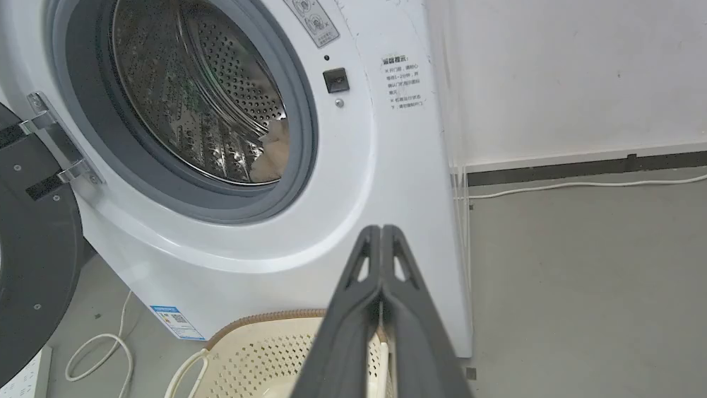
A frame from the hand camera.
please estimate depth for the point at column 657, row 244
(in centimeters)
62.8 cm.
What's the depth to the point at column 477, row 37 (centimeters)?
73.9 cm.
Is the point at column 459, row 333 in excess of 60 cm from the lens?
No.
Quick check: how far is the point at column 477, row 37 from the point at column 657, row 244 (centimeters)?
55.7 cm.
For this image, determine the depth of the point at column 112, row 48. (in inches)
19.0 in.
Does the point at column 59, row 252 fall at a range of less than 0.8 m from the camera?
Yes.
